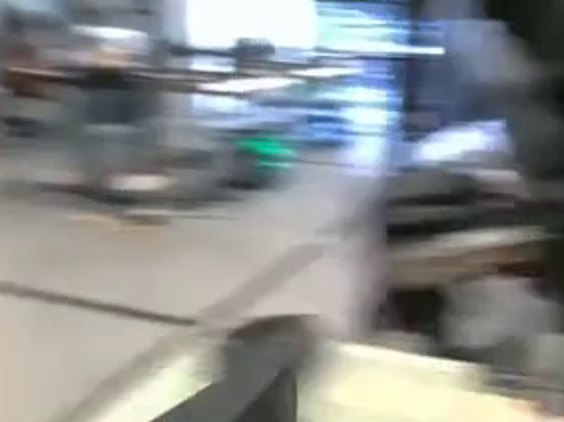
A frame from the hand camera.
[request] Work out how far pixel (160,341) is from the camera's viewpoint. Use metres. Digits only.
[reply] 2.74
[request] Camera distance of pixel (118,299)? Use metres. Digits only.
[reply] 3.13
[request] Is pixel (531,78) nearer the camera than pixel (152,243), or is it the reverse?
[reply] pixel (531,78)
